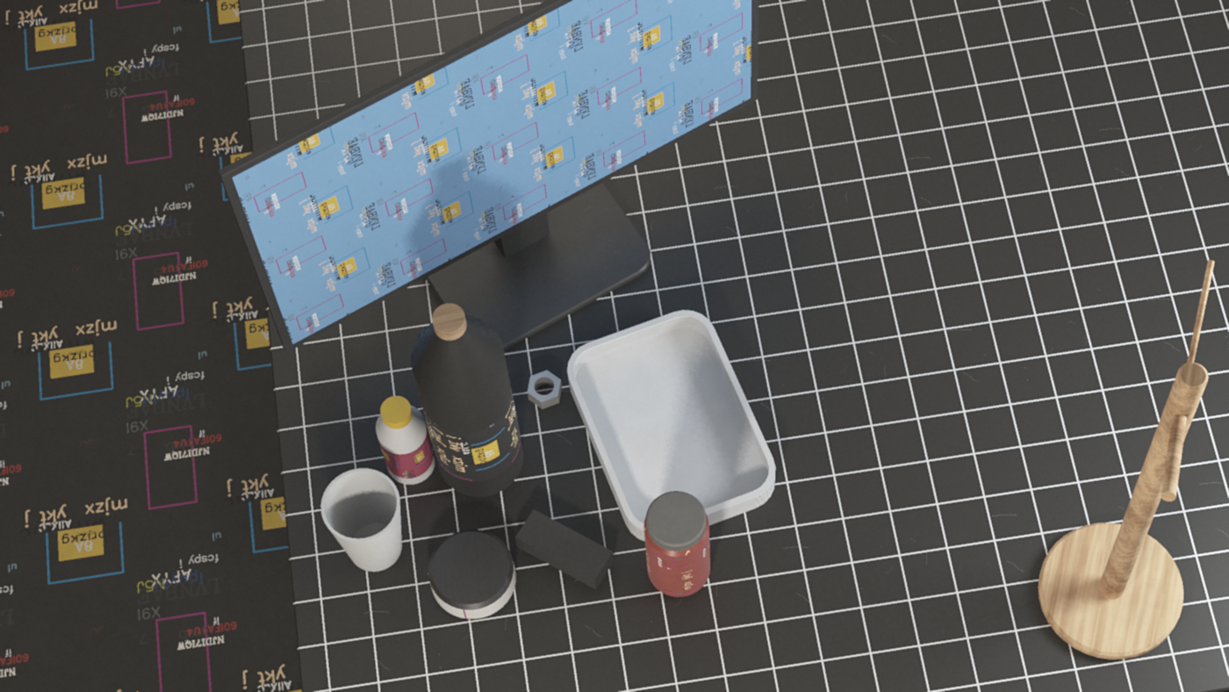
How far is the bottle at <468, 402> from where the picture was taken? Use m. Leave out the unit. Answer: 2.26
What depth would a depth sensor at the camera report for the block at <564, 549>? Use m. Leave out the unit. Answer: 2.40
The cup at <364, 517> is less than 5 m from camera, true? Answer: Yes
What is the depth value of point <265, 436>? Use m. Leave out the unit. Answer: 3.45
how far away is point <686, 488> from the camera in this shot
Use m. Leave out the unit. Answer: 2.45
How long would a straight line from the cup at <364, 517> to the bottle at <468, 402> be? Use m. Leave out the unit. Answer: 0.24
